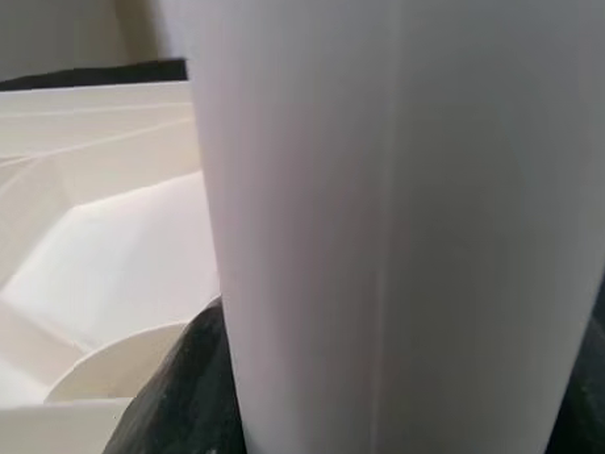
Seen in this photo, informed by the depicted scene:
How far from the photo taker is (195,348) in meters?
0.066

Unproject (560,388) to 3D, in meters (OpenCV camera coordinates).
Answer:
(0.028, 0.018, 0.056)

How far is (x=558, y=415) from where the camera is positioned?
5.7 centimetres

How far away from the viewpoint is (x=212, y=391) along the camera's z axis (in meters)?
0.060

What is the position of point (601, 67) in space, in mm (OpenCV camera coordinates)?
(28, -15, 48)

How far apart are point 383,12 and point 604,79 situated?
22 mm

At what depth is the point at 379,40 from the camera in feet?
0.156

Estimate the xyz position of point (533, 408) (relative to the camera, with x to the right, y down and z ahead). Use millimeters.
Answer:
(24, 19, 54)

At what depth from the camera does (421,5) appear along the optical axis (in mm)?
46

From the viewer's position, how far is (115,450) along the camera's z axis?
59mm

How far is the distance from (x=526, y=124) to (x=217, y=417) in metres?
0.044

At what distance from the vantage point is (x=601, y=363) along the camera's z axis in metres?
0.058

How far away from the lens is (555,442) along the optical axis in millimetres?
57

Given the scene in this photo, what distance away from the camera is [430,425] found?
0.051 m
